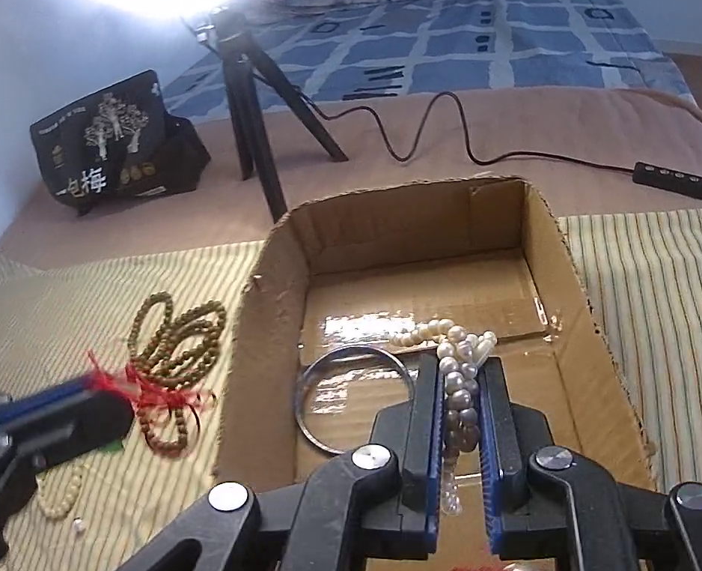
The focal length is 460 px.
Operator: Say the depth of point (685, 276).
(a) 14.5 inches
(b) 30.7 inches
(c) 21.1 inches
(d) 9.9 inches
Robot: d
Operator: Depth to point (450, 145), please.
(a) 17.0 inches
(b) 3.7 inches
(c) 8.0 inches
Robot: a
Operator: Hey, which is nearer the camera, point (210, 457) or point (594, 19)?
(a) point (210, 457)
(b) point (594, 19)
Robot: a
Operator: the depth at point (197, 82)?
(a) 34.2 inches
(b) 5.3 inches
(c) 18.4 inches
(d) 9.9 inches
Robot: a
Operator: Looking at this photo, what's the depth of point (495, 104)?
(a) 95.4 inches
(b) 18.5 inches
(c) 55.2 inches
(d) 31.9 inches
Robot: b
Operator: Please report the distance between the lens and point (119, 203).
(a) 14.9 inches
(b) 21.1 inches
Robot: b
